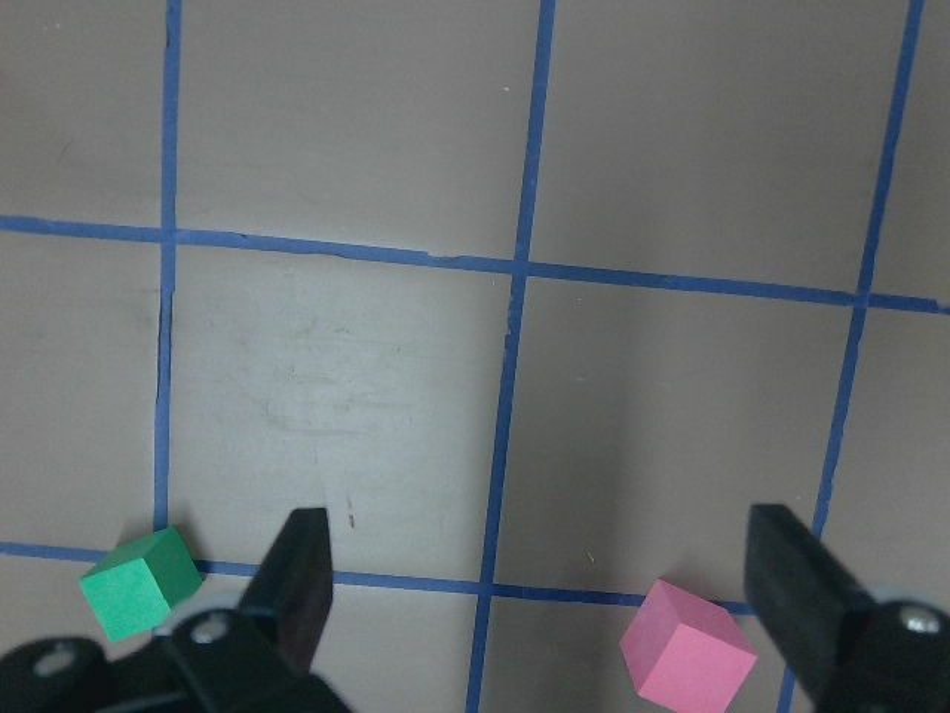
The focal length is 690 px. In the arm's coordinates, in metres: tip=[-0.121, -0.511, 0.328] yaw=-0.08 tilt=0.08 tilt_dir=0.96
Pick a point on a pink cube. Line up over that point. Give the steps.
Pink cube: at (688, 654)
Where the gripper would land: (496, 344)
Error right in the picture ≈ 0.124 m
Error up in the picture ≈ -0.204 m
Picture right, in the arm's axes = (cos(yaw), sin(yaw)) = (cos(-0.08), sin(-0.08)) = (0.997, -0.080)
Picture up, in the arm's axes = (-sin(yaw), cos(yaw)) = (0.080, 0.997)
Move = error right × picture right + error up × picture up = 0.124 × (0.997, -0.080) + (-0.204) × (0.080, 0.997) = (0.107, -0.213) m
Goal = tip + move = (-0.121, -0.511) + (0.107, -0.213) = (-0.014, -0.724) m
Distance to move = √(0.107² + (-0.213)²) = 0.238 m
Lined up to begin with (within 0.02 m)? 0.238 ≥ 0.02, so no
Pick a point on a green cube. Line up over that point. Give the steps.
Green cube: at (146, 575)
Where the gripper would land: (496, 344)
Error right in the picture ≈ -0.230 m
Error up in the picture ≈ -0.141 m
Picture right, in the arm's axes = (cos(yaw), sin(yaw)) = (cos(-0.08), sin(-0.08)) = (0.997, -0.080)
Picture up, in the arm's axes = (-sin(yaw), cos(yaw)) = (0.080, 0.997)
Move = error right × picture right + error up × picture up = -0.230 × (0.997, -0.080) + (-0.141) × (0.080, 0.997) = (-0.241, -0.122) m
Goal = tip + move = (-0.121, -0.511) + (-0.241, -0.122) = (-0.362, -0.633) m
Distance to move = √((-0.241)² + (-0.122)²) = 0.270 m
Lined up to begin with (within 0.02 m)? 0.270 ≥ 0.02, so no
